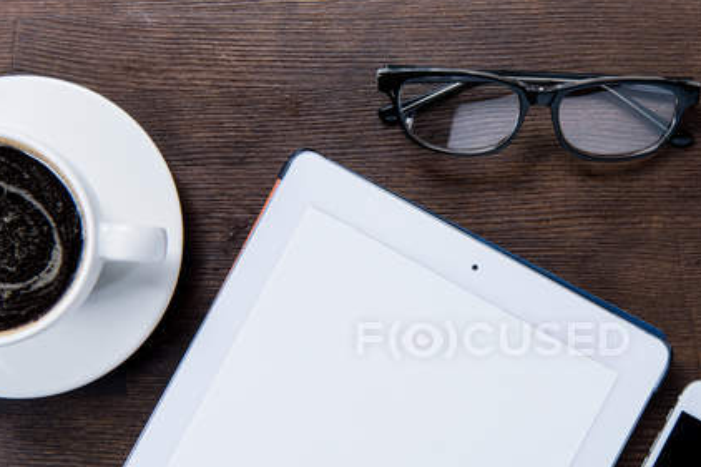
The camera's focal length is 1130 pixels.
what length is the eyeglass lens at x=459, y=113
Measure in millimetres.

51 millimetres

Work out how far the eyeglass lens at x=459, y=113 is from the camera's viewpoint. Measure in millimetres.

482 millimetres

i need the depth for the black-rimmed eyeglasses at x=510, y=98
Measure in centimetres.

47.7 centimetres

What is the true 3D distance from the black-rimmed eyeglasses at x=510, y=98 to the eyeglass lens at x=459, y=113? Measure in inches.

0.9 inches

